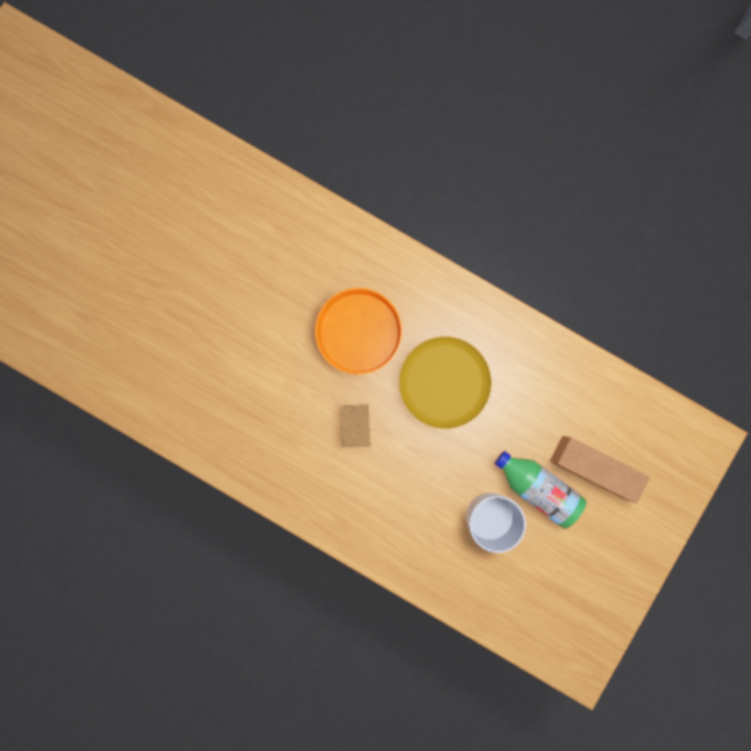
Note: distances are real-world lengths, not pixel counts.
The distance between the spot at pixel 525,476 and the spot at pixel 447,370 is 22cm.
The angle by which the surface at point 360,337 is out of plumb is 90 deg.
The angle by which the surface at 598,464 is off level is 0 deg.
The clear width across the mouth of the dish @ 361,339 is 14cm.
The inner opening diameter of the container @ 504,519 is 9cm.
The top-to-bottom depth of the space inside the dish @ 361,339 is 3cm.
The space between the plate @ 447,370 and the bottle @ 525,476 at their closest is 7cm.
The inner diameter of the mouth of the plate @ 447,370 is 16cm.
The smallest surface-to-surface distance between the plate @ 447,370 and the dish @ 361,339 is 2cm.
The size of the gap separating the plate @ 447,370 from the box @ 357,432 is 6cm.
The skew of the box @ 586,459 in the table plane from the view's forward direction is 66 deg.
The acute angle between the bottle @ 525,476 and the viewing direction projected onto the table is 56 deg.
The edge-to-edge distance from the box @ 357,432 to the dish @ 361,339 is 5cm.
